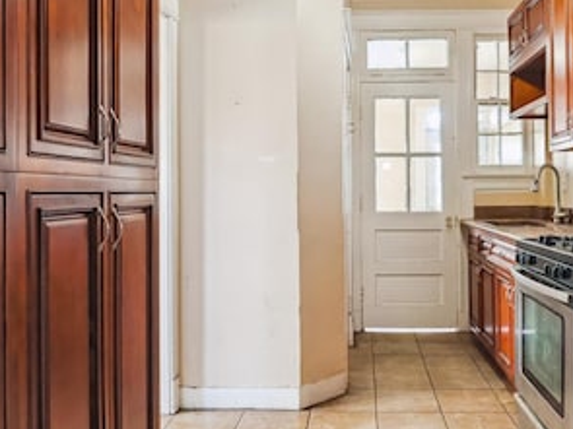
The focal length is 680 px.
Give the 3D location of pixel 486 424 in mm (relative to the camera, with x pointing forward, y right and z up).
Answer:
(3245, 972, -1012)

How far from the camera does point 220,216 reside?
356 centimetres

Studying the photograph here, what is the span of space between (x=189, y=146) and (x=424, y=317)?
2.66 metres

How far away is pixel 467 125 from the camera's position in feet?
17.1

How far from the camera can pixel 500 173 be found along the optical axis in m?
5.16

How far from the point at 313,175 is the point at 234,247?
56cm

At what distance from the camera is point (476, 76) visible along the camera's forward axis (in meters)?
5.19

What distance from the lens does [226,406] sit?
360cm

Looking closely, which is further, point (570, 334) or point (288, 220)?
point (288, 220)

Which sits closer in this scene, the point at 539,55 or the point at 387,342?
the point at 539,55

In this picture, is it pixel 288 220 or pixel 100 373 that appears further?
pixel 288 220

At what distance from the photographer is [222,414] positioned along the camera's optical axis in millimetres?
3531

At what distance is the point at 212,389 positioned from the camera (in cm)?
361

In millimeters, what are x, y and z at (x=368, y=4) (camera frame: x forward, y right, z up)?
(5317, 661, 1691)

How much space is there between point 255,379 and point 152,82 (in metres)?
1.88

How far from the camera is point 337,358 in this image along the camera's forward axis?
12.4 ft

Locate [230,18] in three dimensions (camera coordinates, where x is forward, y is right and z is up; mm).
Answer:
(3494, -286, 1019)

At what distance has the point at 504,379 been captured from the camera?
392 cm

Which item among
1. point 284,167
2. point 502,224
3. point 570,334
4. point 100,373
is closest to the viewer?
point 100,373

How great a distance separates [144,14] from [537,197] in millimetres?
3821

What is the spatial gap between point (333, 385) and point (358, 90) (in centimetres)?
249

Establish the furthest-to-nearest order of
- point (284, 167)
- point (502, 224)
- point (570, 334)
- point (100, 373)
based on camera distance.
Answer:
point (502, 224) → point (284, 167) → point (570, 334) → point (100, 373)

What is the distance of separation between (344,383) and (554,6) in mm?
2373
